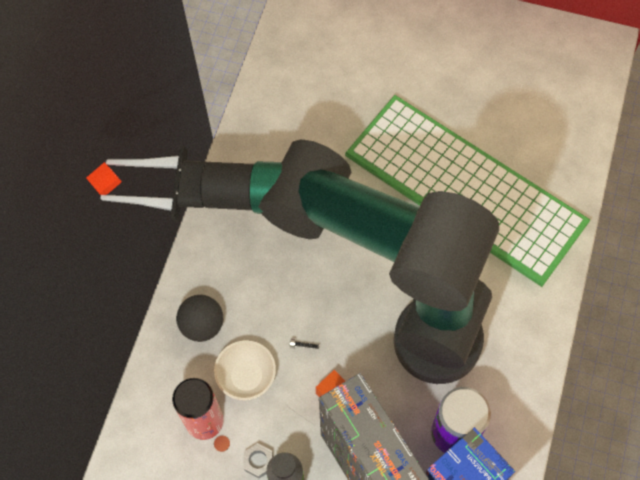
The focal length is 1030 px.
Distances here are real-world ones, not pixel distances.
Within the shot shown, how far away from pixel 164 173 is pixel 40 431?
2.038 feet

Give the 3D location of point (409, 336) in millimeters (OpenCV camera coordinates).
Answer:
(116, 125, 1338)

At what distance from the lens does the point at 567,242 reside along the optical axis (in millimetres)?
1517

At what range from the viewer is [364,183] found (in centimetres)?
157.5

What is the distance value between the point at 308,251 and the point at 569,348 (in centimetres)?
40.1

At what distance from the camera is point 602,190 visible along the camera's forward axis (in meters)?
1.56

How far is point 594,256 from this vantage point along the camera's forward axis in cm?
254.4

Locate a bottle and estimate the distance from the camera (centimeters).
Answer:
(284, 467), 128.3 centimeters

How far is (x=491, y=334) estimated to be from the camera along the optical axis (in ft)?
4.85

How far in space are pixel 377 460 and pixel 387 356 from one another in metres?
0.28

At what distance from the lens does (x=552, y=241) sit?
1518 mm

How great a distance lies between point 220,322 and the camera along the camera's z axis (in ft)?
4.74

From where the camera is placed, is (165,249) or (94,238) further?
(165,249)

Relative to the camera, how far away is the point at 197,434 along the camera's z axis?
54.67 inches

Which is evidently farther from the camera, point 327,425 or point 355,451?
point 327,425

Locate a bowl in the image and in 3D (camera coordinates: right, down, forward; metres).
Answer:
(244,370), at (-0.106, 0.184, 1.457)

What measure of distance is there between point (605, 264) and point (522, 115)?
40.40 inches

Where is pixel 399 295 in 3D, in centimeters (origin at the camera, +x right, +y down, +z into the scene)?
(11.6, 8.1, 150.3)

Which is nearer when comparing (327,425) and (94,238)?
(327,425)
